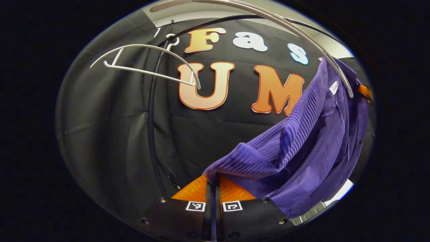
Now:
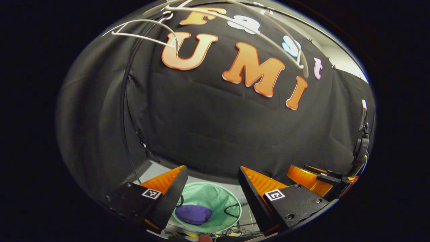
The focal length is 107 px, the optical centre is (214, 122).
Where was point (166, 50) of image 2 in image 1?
[182, 88]
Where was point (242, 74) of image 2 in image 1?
[270, 101]
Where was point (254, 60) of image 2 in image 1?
[277, 82]
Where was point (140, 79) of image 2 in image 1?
[162, 124]
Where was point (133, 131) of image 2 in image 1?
[164, 178]
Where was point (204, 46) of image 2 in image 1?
[223, 78]
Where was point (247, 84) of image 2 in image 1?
[278, 111]
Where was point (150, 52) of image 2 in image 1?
[164, 92]
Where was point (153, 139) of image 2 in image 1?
[187, 183]
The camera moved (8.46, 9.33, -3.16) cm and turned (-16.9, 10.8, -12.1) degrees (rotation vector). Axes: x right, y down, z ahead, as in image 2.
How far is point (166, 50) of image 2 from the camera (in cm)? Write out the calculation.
In image 1: (182, 88)
Lens distortion: too large to triangulate
Estimated depth ≈ 48.8 cm
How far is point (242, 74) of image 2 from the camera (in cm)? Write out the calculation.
In image 1: (270, 101)
Lens distortion: too large to triangulate
Estimated depth ≈ 55.1 cm
